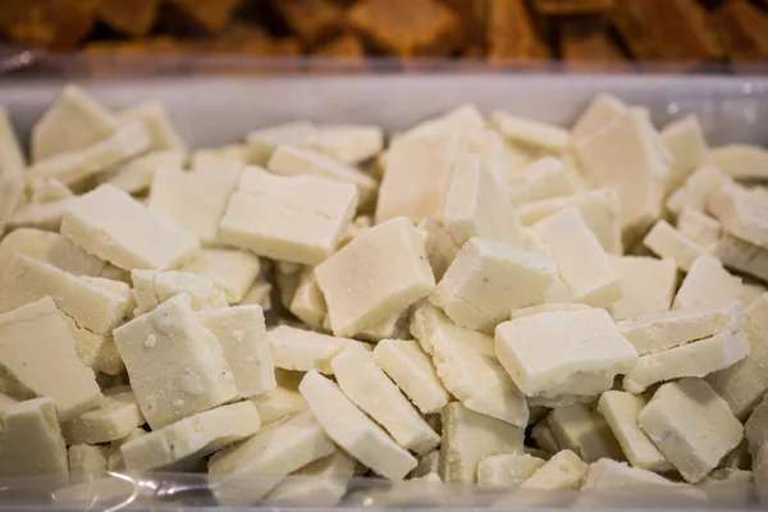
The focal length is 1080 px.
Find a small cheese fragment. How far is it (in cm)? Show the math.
Position in the image: (126, 232)
Edge pixels: (68, 211), (192, 256)
Size in pixels = √((192 − 68)² + (256 − 211)²) = 132 px
Actual size ≈ 3.8 cm
Depth = focal length × actual size / size in pixels = 1080 × 3.8 / 132 = 31.1 cm
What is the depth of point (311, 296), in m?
0.32
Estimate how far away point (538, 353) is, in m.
0.28
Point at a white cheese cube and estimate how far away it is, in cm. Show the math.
Position in the image: (191, 438)
Edge pixels: (124, 462), (257, 415)
Size in pixels = √((257 − 124)² + (462 − 415)²) = 141 px
Actual size ≈ 3.6 cm
Depth = focal length × actual size / size in pixels = 1080 × 3.6 / 141 = 27.6 cm
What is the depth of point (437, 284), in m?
0.30
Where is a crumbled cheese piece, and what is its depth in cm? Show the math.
Position in the image: (690, 426)
Edge pixels: (658, 389), (720, 460)
Size in pixels = √((720 − 658)² + (460 − 389)²) = 94 px
Actual size ≈ 2.5 cm
Depth = focal length × actual size / size in pixels = 1080 × 2.5 / 94 = 28.7 cm
